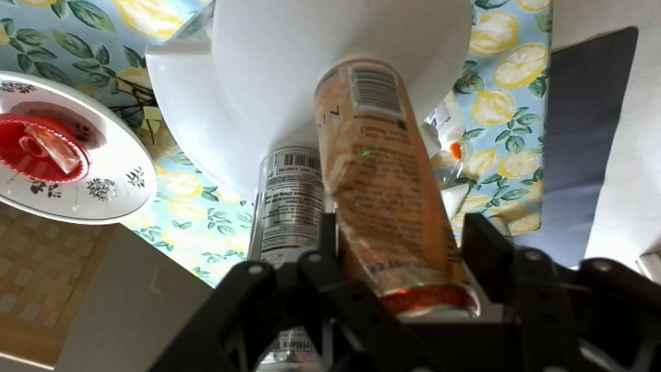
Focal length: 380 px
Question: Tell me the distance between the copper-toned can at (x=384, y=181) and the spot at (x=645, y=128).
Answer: 188.4 centimeters

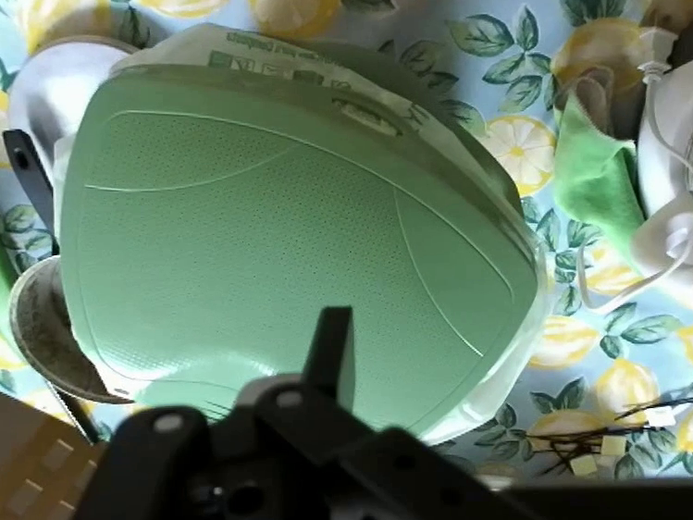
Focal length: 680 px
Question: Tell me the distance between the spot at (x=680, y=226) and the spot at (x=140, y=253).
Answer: 37.7 centimeters

